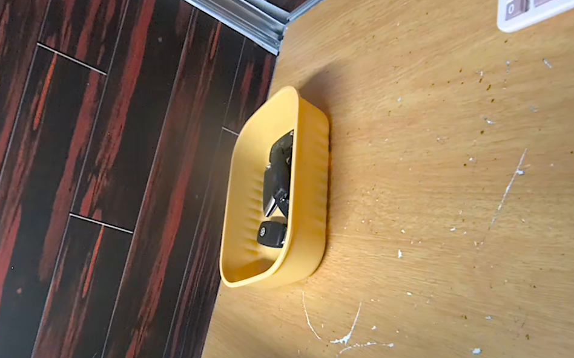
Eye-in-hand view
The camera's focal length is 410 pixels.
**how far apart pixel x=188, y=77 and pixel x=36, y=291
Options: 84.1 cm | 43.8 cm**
43.8 cm

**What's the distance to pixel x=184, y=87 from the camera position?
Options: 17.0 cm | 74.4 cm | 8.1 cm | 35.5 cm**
74.4 cm

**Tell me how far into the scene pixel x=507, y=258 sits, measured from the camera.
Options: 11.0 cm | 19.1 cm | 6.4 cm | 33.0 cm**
33.0 cm

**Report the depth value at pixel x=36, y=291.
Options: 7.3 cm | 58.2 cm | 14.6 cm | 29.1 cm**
58.2 cm

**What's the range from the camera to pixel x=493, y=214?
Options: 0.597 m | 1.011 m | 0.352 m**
0.352 m

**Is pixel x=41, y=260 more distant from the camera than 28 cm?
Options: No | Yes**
Yes

